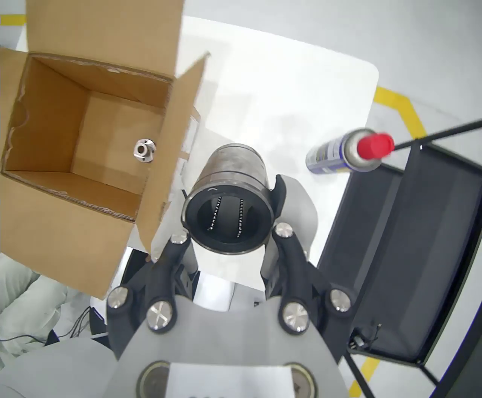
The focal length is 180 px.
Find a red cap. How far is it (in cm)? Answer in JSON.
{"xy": [375, 146], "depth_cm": 22.4}
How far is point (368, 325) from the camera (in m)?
0.61
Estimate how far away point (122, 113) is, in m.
0.44
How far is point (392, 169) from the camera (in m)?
0.91
